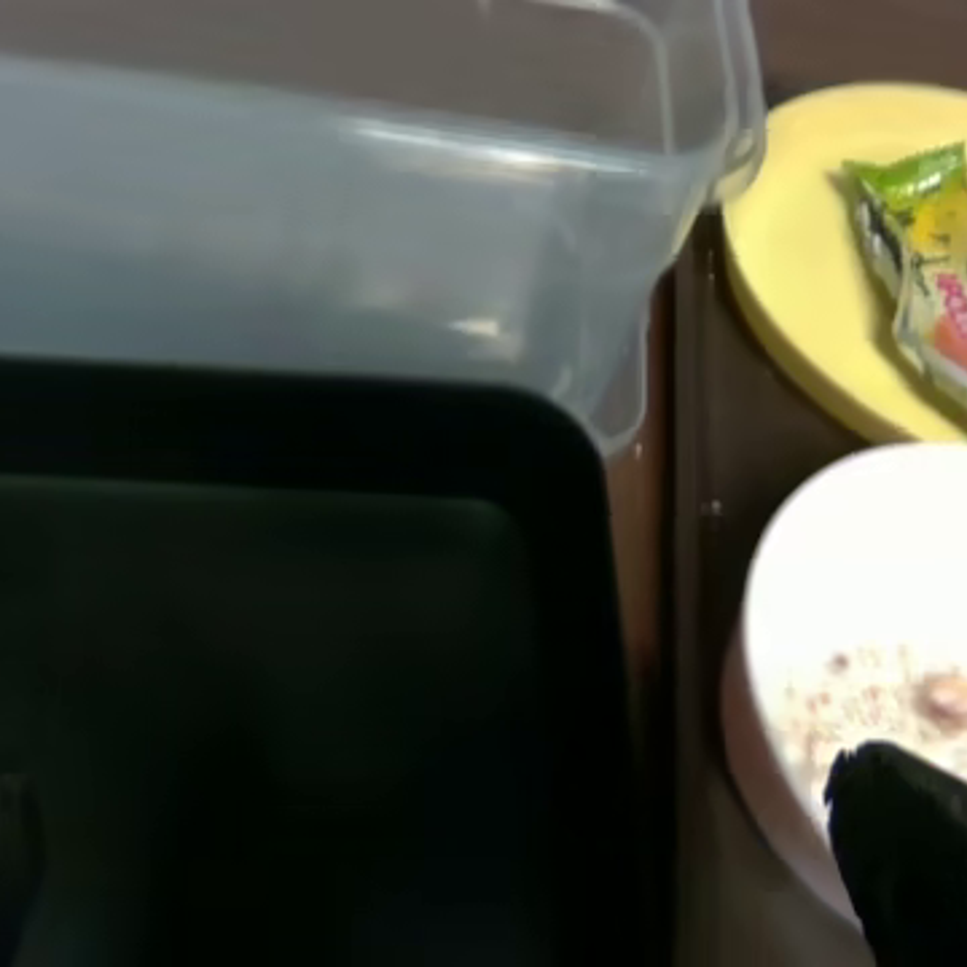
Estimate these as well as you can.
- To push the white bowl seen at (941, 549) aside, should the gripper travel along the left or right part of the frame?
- Right.
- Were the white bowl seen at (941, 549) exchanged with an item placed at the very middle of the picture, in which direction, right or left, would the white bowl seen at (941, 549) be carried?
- Left.
